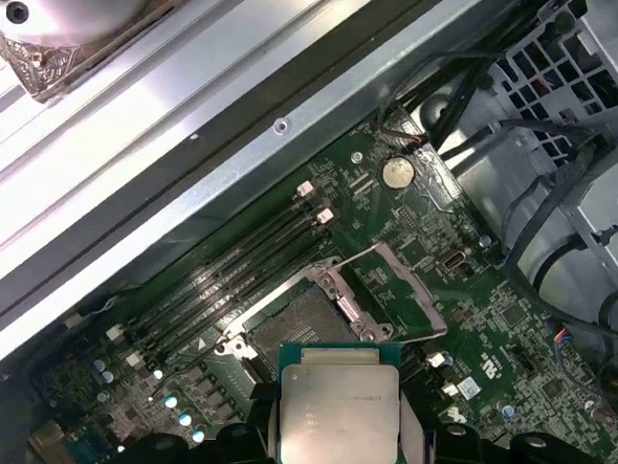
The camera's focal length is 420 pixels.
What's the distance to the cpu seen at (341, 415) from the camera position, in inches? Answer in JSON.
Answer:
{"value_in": 5.6}
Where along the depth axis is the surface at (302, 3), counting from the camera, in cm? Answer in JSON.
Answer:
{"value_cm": 29.1}
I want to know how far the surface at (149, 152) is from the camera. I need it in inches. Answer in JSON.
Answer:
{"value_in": 11.7}
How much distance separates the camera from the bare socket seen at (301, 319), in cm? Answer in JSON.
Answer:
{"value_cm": 27.1}
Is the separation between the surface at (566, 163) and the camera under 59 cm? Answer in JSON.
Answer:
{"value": true}
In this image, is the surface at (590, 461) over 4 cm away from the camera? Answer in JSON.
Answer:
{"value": true}
